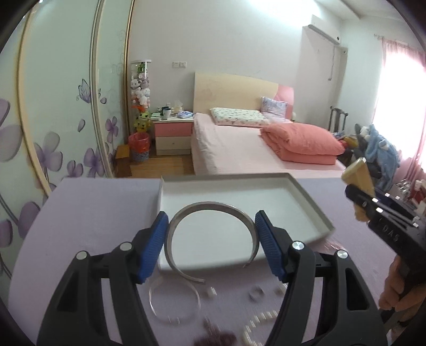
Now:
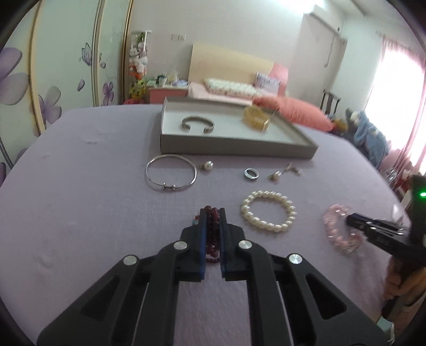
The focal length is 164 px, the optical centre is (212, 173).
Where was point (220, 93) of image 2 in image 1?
[227, 123]
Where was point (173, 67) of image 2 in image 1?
[176, 97]
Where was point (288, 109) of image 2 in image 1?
[298, 138]
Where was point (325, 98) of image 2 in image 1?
[333, 115]
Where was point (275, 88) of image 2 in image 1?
[282, 111]
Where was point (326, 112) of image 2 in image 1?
[335, 129]
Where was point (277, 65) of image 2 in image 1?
[282, 86]
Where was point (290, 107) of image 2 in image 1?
[300, 136]
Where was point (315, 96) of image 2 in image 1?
[323, 114]
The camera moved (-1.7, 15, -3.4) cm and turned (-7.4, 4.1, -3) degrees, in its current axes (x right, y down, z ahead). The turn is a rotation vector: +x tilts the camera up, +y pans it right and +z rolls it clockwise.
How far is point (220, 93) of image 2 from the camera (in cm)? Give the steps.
Same point in image 1: (227, 123)
Lens distortion: too large to triangulate
Depth by eye ≈ 168.7 cm
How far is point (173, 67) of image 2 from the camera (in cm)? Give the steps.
Same point in image 1: (176, 97)
Lens distortion: too large to triangulate
Depth by eye ≈ 178.9 cm
